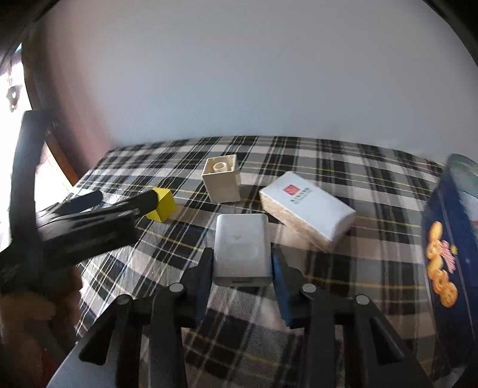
Operator: Is there more horizontal room between the cube @ (164,206) and the left edge of the photo than between it and the right edge?
Robot: no
Operator: If a sheet slid horizontally across the camera's lens and covered the cube @ (164,206) before the white packet @ (308,206), which side did it come in from, right or left?
Robot: left
